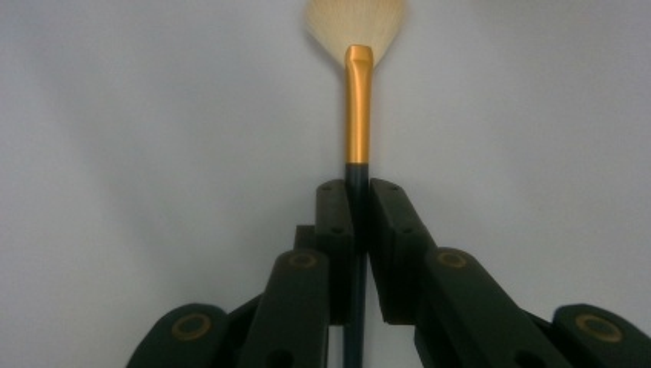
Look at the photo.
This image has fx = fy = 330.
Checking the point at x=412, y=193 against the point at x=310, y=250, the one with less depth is the point at x=310, y=250.
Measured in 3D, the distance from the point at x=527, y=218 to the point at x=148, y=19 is 5.7 inches.
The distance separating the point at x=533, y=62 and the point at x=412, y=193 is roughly 2.3 inches.
